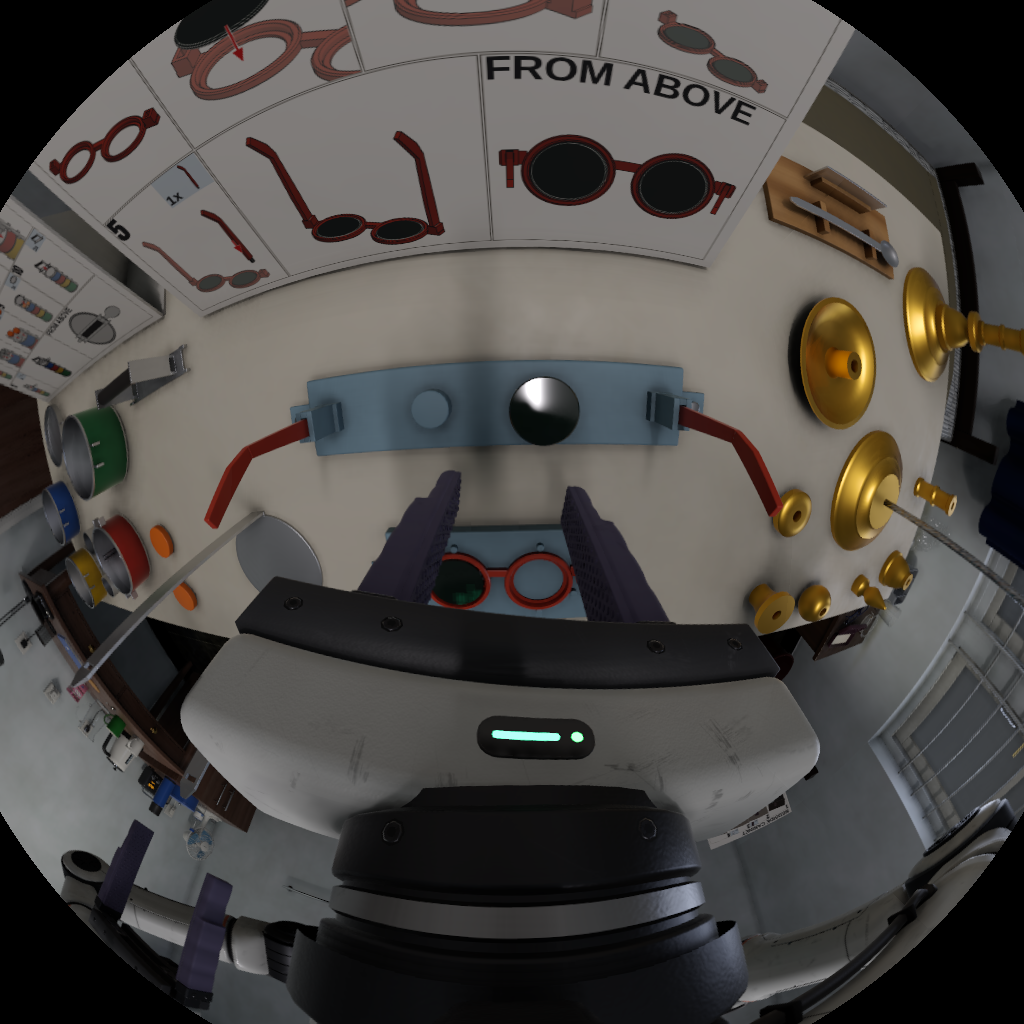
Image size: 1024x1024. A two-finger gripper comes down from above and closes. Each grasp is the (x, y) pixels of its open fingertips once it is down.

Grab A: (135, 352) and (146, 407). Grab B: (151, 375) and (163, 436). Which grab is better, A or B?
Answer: A

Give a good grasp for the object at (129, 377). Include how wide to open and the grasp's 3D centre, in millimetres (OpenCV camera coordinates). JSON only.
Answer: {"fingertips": [[132, 354], [140, 410]], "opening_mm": 59, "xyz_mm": [-358, -124, 188]}

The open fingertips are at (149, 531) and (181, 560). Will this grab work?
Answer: Yes

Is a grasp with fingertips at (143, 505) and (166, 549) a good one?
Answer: No

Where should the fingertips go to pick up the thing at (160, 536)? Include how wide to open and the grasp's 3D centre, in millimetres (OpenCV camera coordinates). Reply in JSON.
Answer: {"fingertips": [[153, 517], [176, 561]], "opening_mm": 62, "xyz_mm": [-423, 34, 288]}

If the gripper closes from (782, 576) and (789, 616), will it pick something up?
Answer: No

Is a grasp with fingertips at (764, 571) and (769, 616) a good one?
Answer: Yes

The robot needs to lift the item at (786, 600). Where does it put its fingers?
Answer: [[739, 620], [784, 575]]

